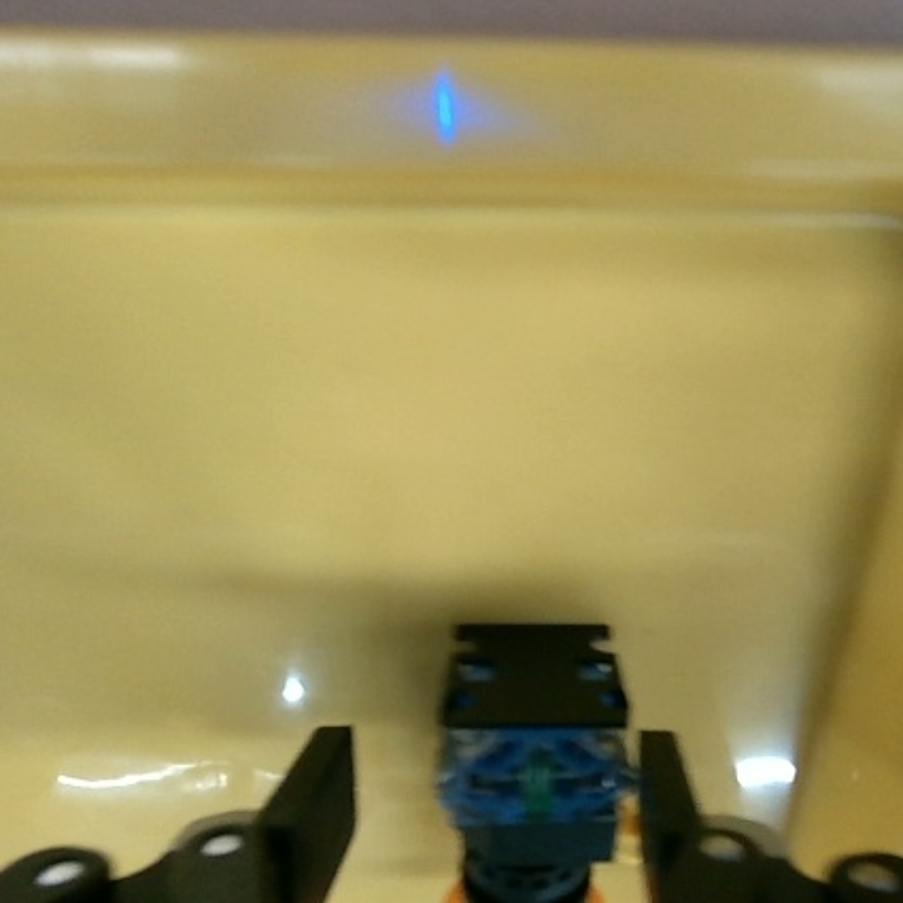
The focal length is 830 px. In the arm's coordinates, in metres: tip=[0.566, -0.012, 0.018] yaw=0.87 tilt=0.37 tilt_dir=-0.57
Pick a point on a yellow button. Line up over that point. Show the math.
Yellow button: pixel (530, 761)
Going straight down, the gripper lands at: (501, 774)
Offset right in the picture ≈ 0.005 m
Offset up in the picture ≈ 0.011 m
Picture right, in the arm's axes = (cos(yaw), sin(yaw)) = (cos(0.87), sin(0.87)) = (0.645, 0.764)
Picture up, in the arm's axes = (-sin(yaw), cos(yaw)) = (-0.764, 0.645)
Move = offset right × picture right + offset up × picture up = 0.005 × (0.645, 0.764) + 0.011 × (-0.764, 0.645) = (-0.005, 0.011) m
New position = tip + move = (0.566, -0.012) + (-0.005, 0.011) = (0.561, -0.001) m
Distance to move = √((-0.005)² + 0.011²) = 0.012 m
Lined up before moving (within 0.02 m)? 0.012 < 0.02, so yes
